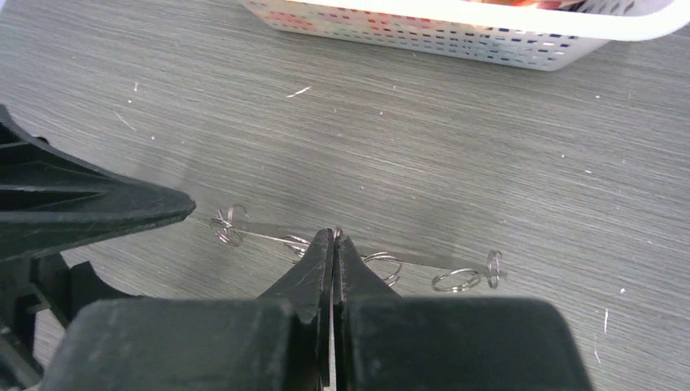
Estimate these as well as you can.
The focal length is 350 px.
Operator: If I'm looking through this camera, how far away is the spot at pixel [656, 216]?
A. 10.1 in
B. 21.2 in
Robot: A
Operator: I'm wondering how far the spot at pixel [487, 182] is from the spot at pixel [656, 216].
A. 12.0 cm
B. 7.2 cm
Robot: A
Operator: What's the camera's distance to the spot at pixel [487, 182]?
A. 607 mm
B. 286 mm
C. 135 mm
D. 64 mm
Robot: B
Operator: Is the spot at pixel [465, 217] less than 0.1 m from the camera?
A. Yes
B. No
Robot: B
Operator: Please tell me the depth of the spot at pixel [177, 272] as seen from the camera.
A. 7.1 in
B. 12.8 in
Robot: B
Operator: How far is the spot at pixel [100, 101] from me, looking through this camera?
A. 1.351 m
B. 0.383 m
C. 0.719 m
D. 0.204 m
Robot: B
